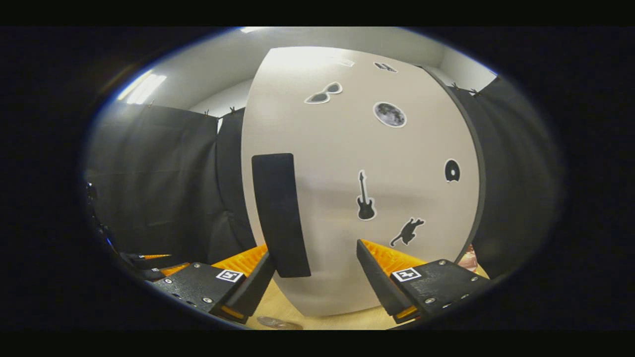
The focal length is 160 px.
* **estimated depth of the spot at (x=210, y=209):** 94.3 centimeters
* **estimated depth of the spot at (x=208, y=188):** 95.1 centimeters
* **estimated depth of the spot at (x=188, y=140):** 93.4 centimeters
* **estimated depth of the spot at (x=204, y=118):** 97.8 centimeters
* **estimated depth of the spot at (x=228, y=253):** 94.6 centimeters
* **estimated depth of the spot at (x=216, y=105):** 152.2 centimeters
